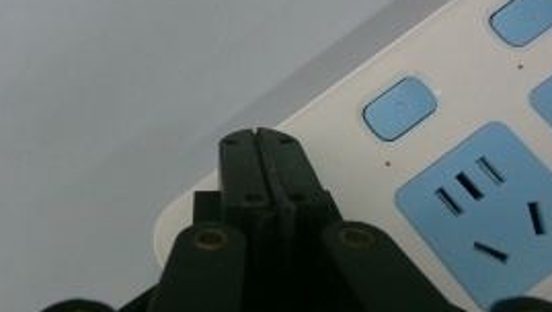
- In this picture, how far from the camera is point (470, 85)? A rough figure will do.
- Roughly 0.12 meters
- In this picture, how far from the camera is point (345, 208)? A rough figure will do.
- Roughly 0.12 meters
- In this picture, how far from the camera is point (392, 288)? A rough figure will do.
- Roughly 0.06 meters
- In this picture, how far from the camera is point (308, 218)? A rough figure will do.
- Roughly 0.08 meters
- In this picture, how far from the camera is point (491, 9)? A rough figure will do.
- Roughly 0.13 meters
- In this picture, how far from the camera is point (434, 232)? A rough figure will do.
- Roughly 0.11 meters
